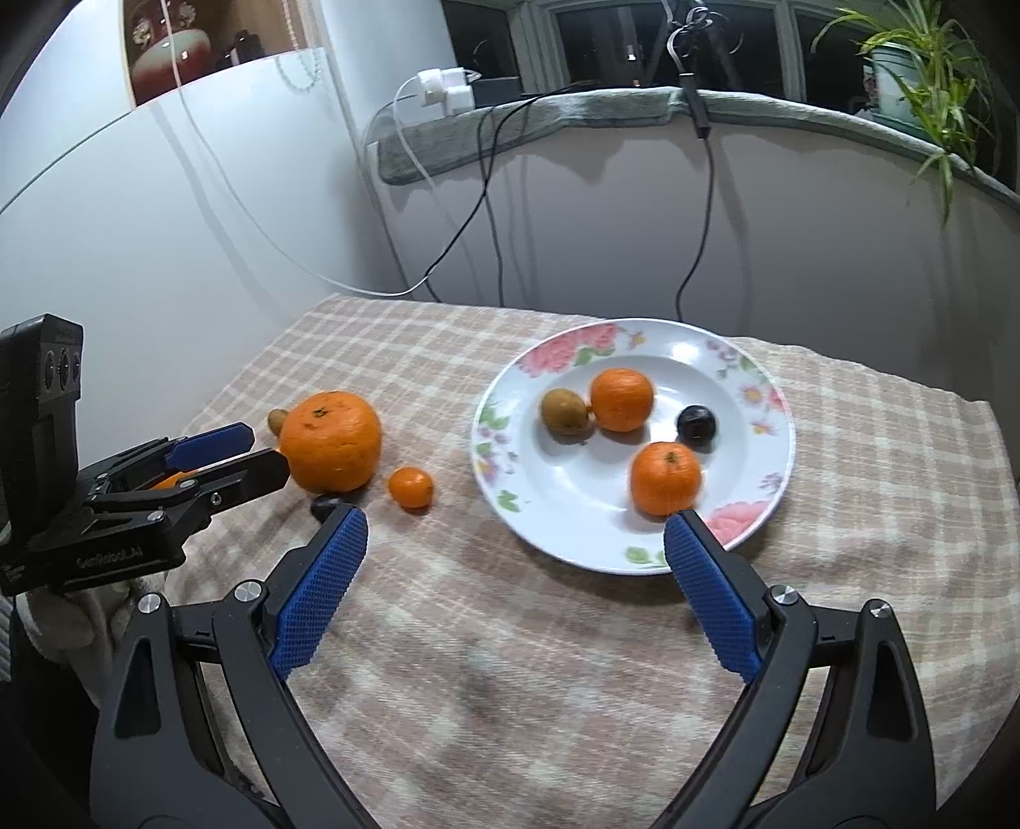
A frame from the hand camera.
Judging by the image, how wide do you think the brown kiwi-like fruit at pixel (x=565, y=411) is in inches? The brown kiwi-like fruit at pixel (x=565, y=411): about 1.1 inches.
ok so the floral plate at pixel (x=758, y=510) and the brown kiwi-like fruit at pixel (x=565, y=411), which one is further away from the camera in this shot The brown kiwi-like fruit, it's more distant.
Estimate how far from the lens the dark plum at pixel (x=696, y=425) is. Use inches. 7.9 inches.
